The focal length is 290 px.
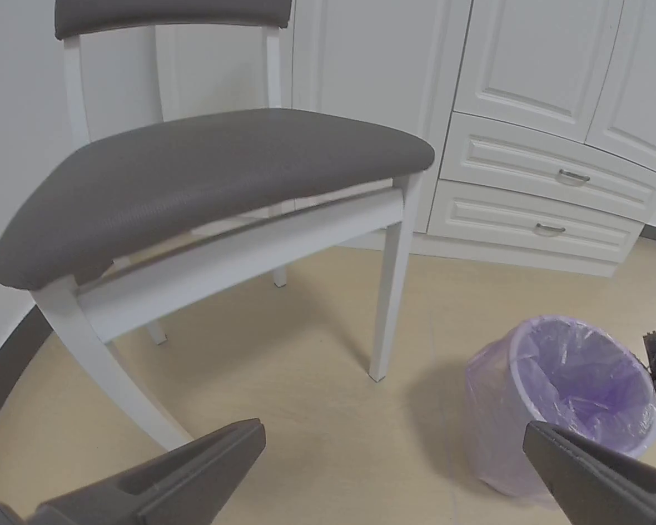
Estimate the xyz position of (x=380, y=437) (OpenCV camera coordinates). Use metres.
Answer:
(0.080, 0.299, 0.435)

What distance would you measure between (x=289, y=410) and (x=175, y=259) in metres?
0.399

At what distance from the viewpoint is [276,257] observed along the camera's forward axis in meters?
0.246

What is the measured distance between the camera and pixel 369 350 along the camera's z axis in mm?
593

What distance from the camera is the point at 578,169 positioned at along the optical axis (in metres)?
0.603

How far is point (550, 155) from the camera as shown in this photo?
60.9 centimetres

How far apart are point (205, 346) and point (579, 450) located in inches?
26.30

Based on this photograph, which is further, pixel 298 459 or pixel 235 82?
pixel 235 82

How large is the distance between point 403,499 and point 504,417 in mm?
224

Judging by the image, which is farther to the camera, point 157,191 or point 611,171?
point 611,171

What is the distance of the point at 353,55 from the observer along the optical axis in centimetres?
60.5

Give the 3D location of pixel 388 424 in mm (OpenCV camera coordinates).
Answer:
(99, 285, 455)

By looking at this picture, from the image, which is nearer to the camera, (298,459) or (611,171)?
(298,459)

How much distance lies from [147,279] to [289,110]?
370mm

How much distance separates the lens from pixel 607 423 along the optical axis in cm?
23.9

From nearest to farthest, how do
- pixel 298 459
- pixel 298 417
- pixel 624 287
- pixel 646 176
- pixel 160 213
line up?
pixel 160 213
pixel 298 459
pixel 298 417
pixel 646 176
pixel 624 287

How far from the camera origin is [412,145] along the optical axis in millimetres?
267

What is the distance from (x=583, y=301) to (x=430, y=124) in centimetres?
72.8

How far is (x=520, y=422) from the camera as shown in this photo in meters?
0.239

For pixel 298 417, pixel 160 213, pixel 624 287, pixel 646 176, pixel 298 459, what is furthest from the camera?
pixel 624 287

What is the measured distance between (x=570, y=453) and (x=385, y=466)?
44.8 centimetres

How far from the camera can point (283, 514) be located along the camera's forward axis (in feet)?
1.121

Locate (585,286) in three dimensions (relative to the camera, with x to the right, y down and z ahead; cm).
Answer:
(88.1, 6.9, 74.2)
